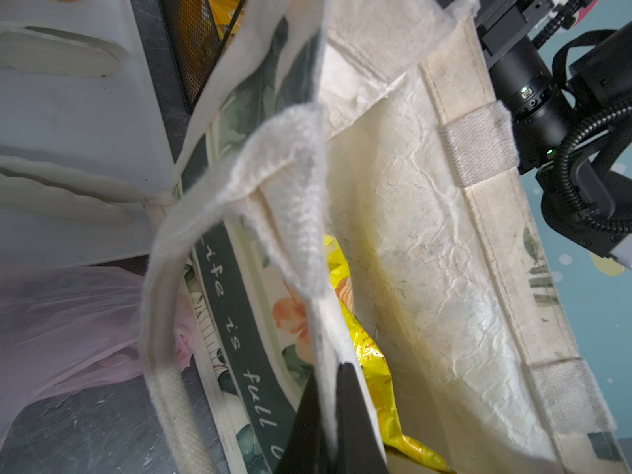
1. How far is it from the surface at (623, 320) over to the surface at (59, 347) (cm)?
78.2 centimeters
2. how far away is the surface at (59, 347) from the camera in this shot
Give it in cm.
18.1 centimeters
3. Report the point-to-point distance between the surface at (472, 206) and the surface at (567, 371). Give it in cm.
12.0 centimeters
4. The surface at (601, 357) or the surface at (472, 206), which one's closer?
the surface at (472, 206)
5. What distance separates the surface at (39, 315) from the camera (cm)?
18.5 centimeters
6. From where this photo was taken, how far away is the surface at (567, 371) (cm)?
16.5 centimeters
